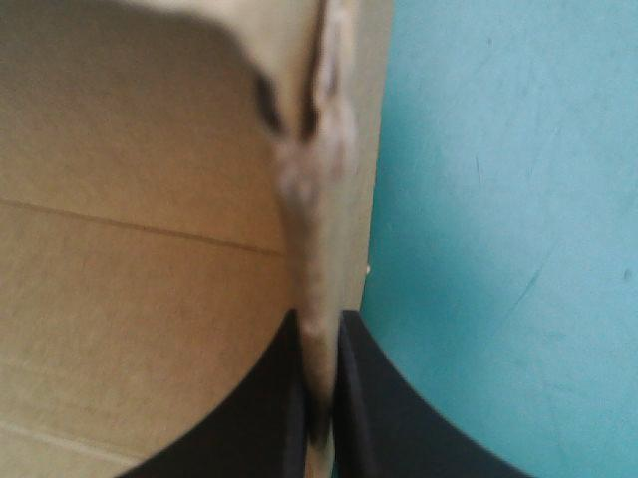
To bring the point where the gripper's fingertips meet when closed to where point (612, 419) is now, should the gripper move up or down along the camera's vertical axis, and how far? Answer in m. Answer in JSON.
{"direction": "down", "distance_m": 0.053}

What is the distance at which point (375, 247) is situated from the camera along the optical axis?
22.8 cm

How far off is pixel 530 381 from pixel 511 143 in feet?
0.339

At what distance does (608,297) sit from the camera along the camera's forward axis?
20.7 cm

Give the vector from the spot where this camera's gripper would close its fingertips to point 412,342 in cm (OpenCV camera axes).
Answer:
(4.2, 2.6, 10.3)

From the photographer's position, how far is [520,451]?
0.216 meters

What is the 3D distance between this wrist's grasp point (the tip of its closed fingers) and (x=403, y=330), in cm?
11.2

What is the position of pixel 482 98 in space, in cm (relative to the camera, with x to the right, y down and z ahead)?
(7.2, -5.2, 21.7)

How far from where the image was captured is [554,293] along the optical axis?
212 mm

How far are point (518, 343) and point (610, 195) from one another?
0.239 feet

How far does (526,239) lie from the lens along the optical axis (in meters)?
0.214

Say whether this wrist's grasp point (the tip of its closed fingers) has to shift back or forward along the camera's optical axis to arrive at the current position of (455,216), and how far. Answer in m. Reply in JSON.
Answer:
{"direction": "forward", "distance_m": 0.098}

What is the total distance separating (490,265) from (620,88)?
0.296 ft

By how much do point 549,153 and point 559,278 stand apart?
5.3 centimetres

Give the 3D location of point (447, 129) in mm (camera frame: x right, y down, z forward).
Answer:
(58, -38, 220)

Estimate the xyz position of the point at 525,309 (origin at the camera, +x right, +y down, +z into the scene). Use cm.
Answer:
(9.0, 4.0, 21.5)

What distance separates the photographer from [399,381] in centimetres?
8.6

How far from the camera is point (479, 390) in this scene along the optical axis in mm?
219

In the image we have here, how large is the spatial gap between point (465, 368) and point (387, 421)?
0.162 metres

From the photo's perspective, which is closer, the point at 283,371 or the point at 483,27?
the point at 283,371

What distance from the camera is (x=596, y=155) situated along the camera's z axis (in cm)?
20.8

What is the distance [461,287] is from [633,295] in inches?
2.68

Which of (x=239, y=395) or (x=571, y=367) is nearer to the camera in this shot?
(x=239, y=395)

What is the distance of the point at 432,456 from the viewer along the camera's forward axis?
0.064m

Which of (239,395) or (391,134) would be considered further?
(391,134)
